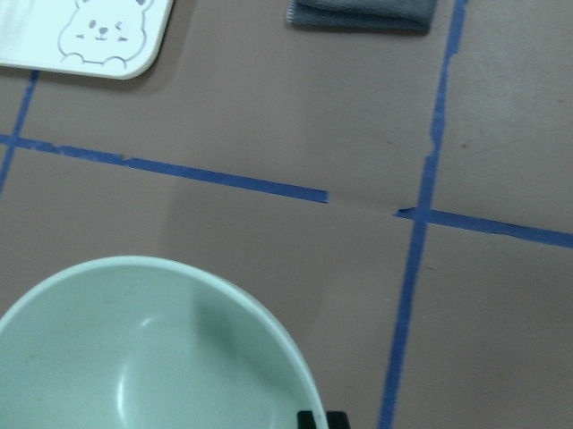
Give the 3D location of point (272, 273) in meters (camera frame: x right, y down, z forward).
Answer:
(-0.012, 0.047, 0.327)

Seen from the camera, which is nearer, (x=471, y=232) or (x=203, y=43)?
(x=471, y=232)

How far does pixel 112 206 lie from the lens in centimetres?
37.4

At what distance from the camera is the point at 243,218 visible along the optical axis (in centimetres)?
34.2

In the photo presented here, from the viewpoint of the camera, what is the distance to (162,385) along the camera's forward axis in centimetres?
18.7

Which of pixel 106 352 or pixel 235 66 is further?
pixel 235 66

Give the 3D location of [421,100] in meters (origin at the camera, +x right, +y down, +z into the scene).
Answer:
(0.105, -0.089, 0.325)

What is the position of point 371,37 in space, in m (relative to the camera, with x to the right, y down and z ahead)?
(0.070, -0.148, 0.346)

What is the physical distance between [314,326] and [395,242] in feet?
0.286

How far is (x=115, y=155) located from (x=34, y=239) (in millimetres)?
111

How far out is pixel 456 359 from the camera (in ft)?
0.933

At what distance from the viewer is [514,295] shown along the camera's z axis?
28.4 centimetres

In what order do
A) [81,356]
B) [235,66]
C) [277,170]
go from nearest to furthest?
[81,356] < [277,170] < [235,66]

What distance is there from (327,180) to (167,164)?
145 mm

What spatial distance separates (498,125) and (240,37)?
23.2 centimetres

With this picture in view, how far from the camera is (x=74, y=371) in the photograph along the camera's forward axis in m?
0.182

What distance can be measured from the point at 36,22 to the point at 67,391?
1.374 feet

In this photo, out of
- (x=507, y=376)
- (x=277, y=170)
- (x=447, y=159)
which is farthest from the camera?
(x=277, y=170)

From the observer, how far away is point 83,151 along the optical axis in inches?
15.49

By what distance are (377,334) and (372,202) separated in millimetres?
98

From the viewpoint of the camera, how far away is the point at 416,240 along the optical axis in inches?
12.03

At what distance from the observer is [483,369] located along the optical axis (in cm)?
27.9

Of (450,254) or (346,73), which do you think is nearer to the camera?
(450,254)
